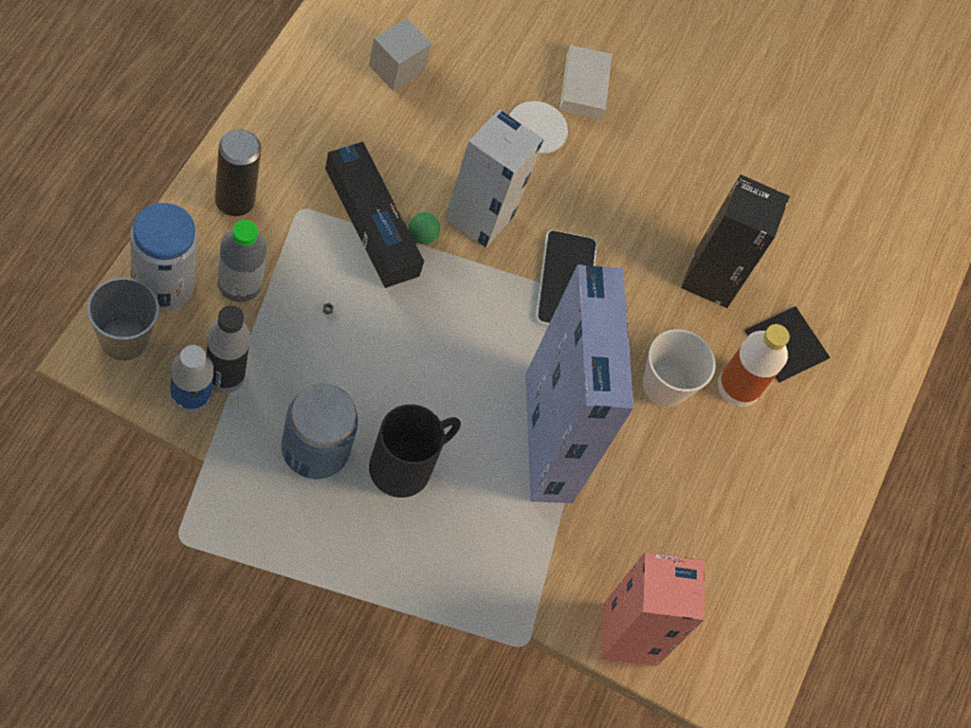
| camera-to-surface at <961, 652> distance | 3.0 metres |
| the ball at <424, 227> depth (from camera) | 2.2 metres |
| nearer of the bottle at <242, 262> and the surface at <635, 121> | the bottle at <242, 262> |
| viewer distance to the surface at <707, 265> | 2.2 metres |
| the box at <735, 241> depth from viewpoint | 2.1 metres |
| foreground pick, the mug at <409, 444> vs the surface at <181, 655> | the mug at <409, 444> |
| the surface at <708, 580> depth (from camera) | 2.1 metres |
